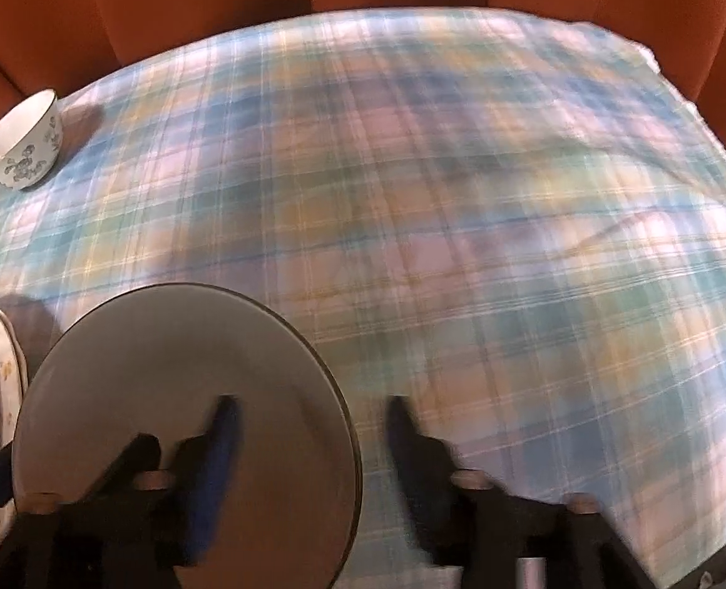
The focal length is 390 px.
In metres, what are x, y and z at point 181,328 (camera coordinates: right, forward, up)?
(-0.063, 0.124, -0.012)

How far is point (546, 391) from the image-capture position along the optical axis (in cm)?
18.9

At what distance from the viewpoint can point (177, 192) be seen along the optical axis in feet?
0.850

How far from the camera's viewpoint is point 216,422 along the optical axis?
9.5 cm

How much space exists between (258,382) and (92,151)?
339 millimetres

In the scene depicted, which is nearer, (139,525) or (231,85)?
(139,525)

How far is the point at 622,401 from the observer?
0.601 ft

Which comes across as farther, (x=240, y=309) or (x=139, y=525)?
(x=240, y=309)

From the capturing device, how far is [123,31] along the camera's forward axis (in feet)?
1.094

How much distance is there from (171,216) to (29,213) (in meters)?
0.185

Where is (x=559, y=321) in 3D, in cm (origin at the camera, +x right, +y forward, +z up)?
(11.7, 20.7, -1.4)

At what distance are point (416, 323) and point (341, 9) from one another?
1.316 ft

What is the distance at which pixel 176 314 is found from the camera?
4.81 inches

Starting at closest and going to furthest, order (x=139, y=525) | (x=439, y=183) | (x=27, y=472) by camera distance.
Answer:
(x=139, y=525), (x=27, y=472), (x=439, y=183)

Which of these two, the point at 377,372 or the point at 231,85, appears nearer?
the point at 377,372

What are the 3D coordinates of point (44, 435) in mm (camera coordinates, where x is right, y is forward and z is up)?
(-117, 100, -53)

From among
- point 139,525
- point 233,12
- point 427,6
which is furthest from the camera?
point 427,6

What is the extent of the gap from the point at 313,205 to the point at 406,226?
0.062 metres

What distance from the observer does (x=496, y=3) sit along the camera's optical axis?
38.5 centimetres

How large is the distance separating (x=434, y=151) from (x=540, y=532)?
0.257m

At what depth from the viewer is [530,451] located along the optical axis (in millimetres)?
175

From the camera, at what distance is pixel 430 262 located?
0.225m

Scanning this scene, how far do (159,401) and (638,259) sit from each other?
299 mm
